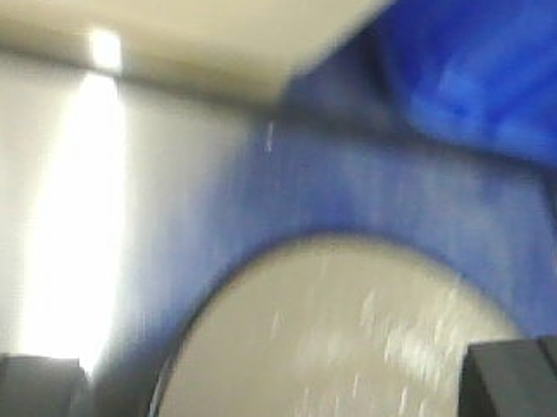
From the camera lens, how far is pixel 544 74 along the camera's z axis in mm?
444

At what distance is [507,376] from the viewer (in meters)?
0.107

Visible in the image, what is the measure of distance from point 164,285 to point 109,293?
0.077 ft

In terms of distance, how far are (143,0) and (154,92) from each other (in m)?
0.039

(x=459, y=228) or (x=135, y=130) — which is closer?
(x=135, y=130)

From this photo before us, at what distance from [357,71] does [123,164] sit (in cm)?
16.4

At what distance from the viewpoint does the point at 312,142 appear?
401mm

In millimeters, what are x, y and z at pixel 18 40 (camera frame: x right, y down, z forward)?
(-102, -66, 331)

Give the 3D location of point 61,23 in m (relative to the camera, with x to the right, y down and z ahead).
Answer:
(-0.089, -0.076, 0.346)

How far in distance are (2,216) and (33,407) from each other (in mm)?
203

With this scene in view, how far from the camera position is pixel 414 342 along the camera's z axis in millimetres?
331

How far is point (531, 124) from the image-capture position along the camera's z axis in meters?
0.490

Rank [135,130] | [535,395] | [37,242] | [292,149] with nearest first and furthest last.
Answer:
1. [535,395]
2. [37,242]
3. [135,130]
4. [292,149]

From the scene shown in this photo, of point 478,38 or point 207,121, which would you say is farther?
point 478,38

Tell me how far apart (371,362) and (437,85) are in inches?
6.93

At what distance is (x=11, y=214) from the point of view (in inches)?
11.66

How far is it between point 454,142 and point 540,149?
0.253ft

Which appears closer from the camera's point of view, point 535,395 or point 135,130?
point 535,395

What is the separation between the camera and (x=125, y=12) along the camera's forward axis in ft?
1.129

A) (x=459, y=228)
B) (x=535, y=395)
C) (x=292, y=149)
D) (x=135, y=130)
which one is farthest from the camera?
(x=459, y=228)

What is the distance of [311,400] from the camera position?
1.002 ft

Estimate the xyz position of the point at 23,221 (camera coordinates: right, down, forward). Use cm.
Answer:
(-8.9, 0.5, 29.7)

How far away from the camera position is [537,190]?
1.665 ft
